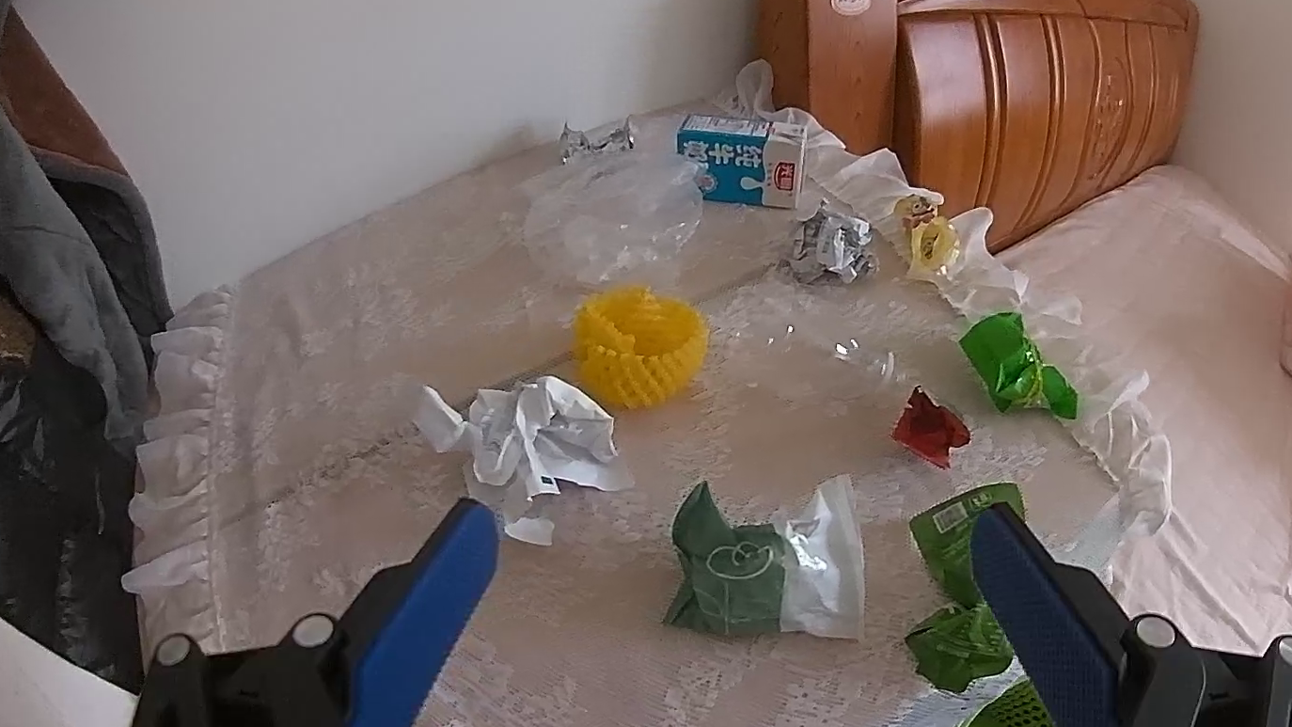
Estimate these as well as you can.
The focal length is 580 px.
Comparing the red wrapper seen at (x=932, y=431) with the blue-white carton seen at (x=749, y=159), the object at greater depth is the blue-white carton.
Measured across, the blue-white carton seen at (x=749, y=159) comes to 2.8 inches.
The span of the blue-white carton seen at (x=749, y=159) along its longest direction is 4.0 inches.
